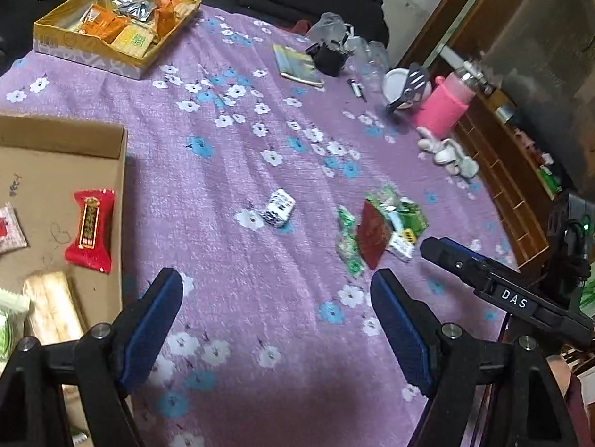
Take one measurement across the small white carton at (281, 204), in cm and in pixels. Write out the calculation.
True span ~ 3.3 cm
Edges: (270, 224), (288, 194)
Span in pixels = sqrt((288 - 270)**2 + (224 - 194)**2) = 35 px
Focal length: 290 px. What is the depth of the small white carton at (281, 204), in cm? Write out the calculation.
Depth = focal length * true span / span in pixels = 290 * 3.3 / 35 = 27.3 cm
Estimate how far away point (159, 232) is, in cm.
21.6
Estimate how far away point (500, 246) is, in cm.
40.2
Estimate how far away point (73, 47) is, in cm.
26.5
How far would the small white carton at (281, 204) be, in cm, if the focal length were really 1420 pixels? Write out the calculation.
Depth = focal length * true span / span in pixels = 1420 * 3.3 / 35 = 133.9 cm
